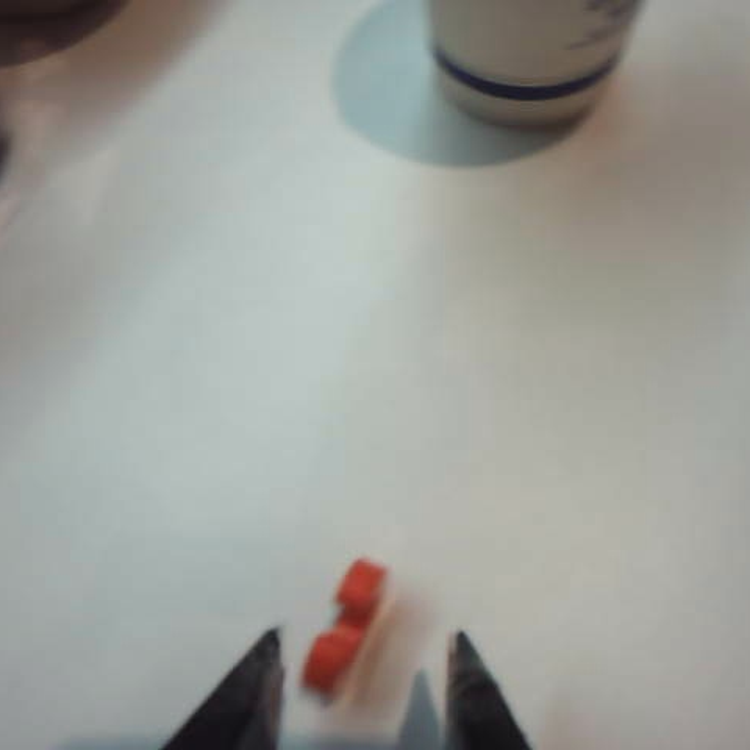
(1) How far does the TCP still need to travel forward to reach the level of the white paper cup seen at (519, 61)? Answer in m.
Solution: 0.121
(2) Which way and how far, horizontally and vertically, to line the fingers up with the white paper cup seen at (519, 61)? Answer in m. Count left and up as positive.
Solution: [-0.029, +0.063]
